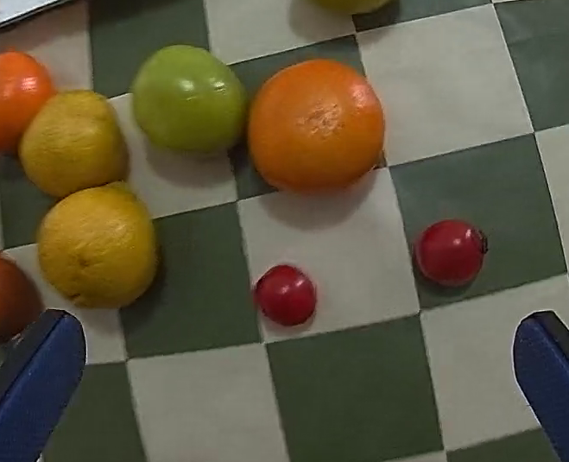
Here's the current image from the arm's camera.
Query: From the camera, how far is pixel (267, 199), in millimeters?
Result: 274 mm
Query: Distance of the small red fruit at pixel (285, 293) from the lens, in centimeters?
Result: 24.6 cm
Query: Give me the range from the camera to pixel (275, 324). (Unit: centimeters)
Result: 26.9 cm
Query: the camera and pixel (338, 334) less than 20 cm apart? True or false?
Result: False
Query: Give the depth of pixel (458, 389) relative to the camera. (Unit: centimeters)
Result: 24.9 cm
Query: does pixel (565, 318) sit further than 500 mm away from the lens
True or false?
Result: False
